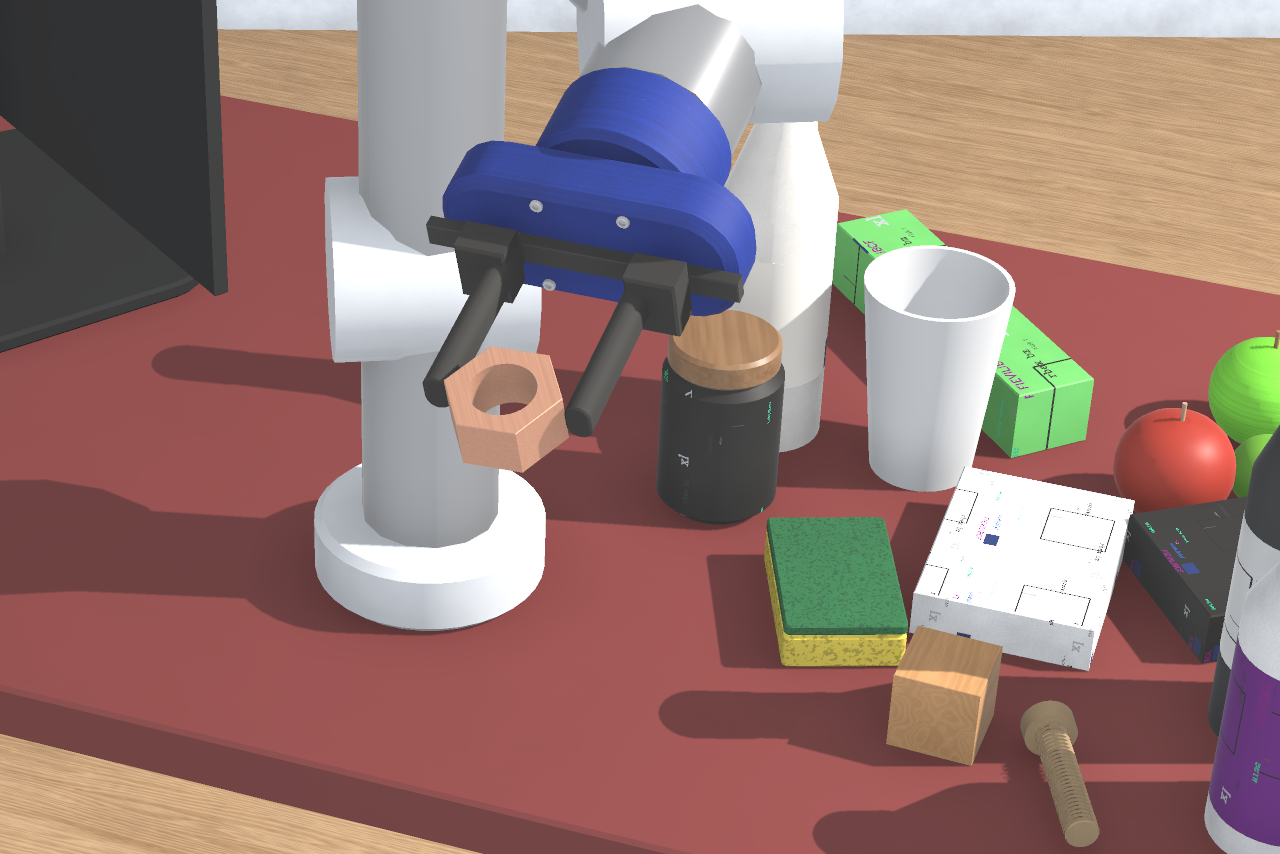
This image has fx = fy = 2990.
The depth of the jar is 1.48m.
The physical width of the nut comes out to 0.04m.
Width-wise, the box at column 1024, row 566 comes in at 0.09m.
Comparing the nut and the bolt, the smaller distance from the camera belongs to the nut.
